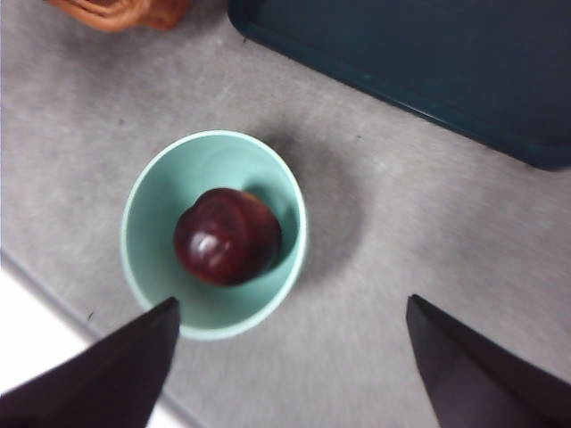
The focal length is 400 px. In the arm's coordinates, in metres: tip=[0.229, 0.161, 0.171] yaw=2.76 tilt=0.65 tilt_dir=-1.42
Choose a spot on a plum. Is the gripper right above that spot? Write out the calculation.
Plum: at (227, 241)
Going straight down, the gripper lands at: (373, 298)
Error right in the picture ≈ -0.071 m
Error up in the picture ≈ 0.032 m
Picture right, in the arm's axes = (cos(yaw), sin(yaw)) = (cos(2.76), sin(2.76)) = (-0.928, 0.372)
Picture up, in the arm's axes = (-sin(yaw), cos(yaw)) = (-0.372, -0.928)
Move = error right · picture right + error up · picture up = -0.071 · (-0.928, 0.372) + 0.032 · (-0.372, -0.928) = (0.054, -0.056) m
Target = tip + move = (0.229, 0.161) + (0.054, -0.056) = (0.283, 0.105) m
Distance to move = √(0.054² + (-0.056)²) = 0.078 m
Lined up (within 0.02 m)? 0.078 ≥ 0.02, so no
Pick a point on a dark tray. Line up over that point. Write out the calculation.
Dark tray: at (480, 67)
Going straight down, the gripper lands at: (373, 298)
Error right in the picture ≈ 0.069 m
Error up in the picture ≈ 0.141 m
Picture right, in the arm's axes = (cos(yaw), sin(yaw)) = (cos(2.76), sin(2.76)) = (-0.928, 0.372)
Picture up, in the arm's axes = (-sin(yaw), cos(yaw)) = (-0.372, -0.928)
Move = error right · picture right + error up · picture up = 0.069 · (-0.928, 0.372) + 0.141 · (-0.372, -0.928) = (-0.116, -0.105) m
Target = tip + move = (0.229, 0.161) + (-0.116, -0.105) = (0.113, 0.056) m
Distance to move = √((-0.116)² + (-0.105)²) = 0.156 m
Lined up before moving (within 0.02 m)? 0.156 ≥ 0.02, so no
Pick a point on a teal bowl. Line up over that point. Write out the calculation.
Teal bowl: at (209, 160)
Going straight down, the gripper lands at: (373, 298)
Error right in the picture ≈ -0.099 m
Error up in the picture ≈ 0.089 m
Picture right, in the arm's axes = (cos(yaw), sin(yaw)) = (cos(2.76), sin(2.76)) = (-0.928, 0.372)
Picture up, in the arm's axes = (-sin(yaw), cos(yaw)) = (-0.372, -0.928)
Move = error right · picture right + error up · picture up = -0.099 · (-0.928, 0.372) + 0.089 · (-0.372, -0.928) = (0.059, -0.119) m
Target = tip + move = (0.229, 0.161) + (0.059, -0.119) = (0.288, 0.042) m
Distance to move = √(0.059² + (-0.119)²) = 0.133 m
Lined up before moving (within 0.02 m)? 0.133 ≥ 0.02, so no
